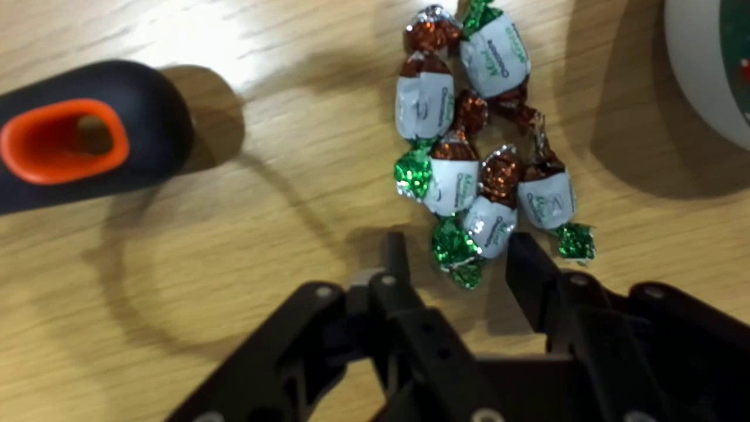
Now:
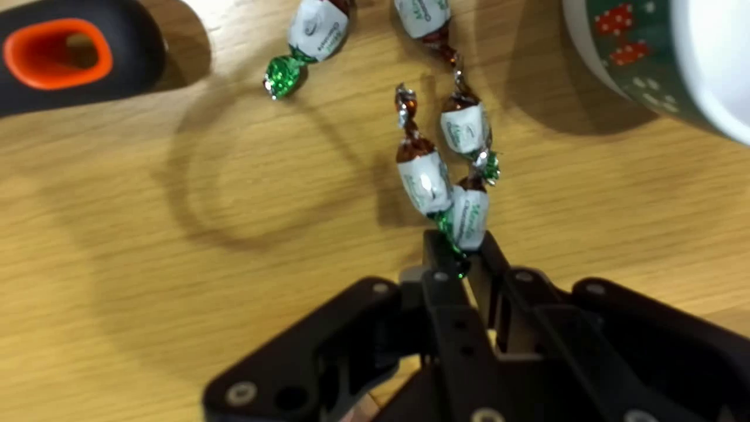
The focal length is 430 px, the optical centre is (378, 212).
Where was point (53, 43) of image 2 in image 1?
[61, 127]
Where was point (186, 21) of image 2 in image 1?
[216, 93]
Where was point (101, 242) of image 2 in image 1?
[113, 351]
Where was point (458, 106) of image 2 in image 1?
[542, 175]
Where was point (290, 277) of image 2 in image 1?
hidden
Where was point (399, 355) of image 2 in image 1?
on the gripper
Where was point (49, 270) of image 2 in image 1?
[52, 386]
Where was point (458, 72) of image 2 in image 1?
[542, 135]
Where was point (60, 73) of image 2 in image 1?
[66, 163]
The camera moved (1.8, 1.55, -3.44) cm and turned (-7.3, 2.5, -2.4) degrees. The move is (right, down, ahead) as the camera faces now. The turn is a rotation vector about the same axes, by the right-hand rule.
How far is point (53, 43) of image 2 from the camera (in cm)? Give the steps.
In image 1: (61, 127)
Lens distortion: small
With the camera's turn undone = (61, 127) rotated by (7.3, -2.5, 2.4) degrees = (24, 49)
Shift in x = 24 - 53 = -29 px
Pixels from centre = 24 - 378 = -354 px
Depth = (focal length · move right - pixels from centre · move ahead) / shift = (430 · 1.8 - (-354) · (-3.44)) / (-29) = (774 - 1217.76) / (-29) = -443.76 / (-29) = 15.3 cm
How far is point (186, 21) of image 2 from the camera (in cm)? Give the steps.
In image 1: (216, 93)
Lens distortion: small
With the camera's turn undone = (216, 93) rotated by (7.3, -2.5, 2.4) degrees = (193, 21)
Shift in x = 193 - 186 = 7 px, too small to triangulate
Depth by eye ≈ 17.8 cm
